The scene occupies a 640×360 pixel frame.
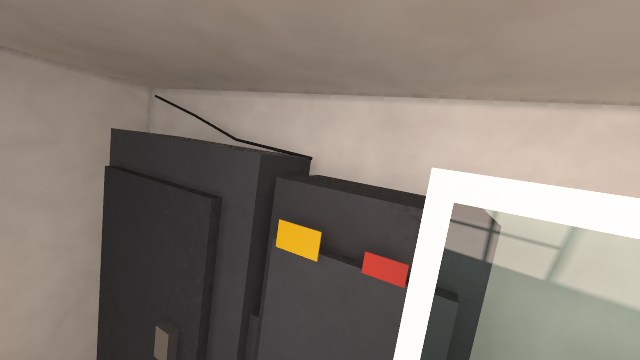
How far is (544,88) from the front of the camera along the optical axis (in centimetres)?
102.1

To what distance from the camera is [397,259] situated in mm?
977

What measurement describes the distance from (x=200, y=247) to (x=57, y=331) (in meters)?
2.217

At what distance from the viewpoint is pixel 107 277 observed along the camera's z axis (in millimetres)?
1810

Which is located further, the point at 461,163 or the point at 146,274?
the point at 146,274

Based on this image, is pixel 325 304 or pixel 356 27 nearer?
pixel 356 27

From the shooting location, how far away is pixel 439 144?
1404 millimetres

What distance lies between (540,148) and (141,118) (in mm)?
3253

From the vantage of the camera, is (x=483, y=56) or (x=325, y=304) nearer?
(x=483, y=56)

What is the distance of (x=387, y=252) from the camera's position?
0.993 m

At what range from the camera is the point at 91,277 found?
2406 millimetres

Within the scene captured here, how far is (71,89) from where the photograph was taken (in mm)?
2040

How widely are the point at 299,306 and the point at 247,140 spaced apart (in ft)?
4.555

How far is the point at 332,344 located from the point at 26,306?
2707 mm

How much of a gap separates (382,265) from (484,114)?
40.33 inches

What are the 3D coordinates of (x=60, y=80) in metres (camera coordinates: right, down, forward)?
(-2.085, -0.799, 1.974)

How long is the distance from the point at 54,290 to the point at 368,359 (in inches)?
111.47

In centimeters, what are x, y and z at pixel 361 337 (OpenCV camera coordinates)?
(16.4, 62.4, 97.3)

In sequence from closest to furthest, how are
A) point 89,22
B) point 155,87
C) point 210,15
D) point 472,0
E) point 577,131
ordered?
point 472,0
point 210,15
point 89,22
point 577,131
point 155,87

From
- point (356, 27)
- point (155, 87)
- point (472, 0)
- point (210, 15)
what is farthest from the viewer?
point (155, 87)

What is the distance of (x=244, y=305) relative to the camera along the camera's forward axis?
132.8 centimetres

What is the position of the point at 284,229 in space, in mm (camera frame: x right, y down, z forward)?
(-149, 207, 1028)

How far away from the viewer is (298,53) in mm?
1036
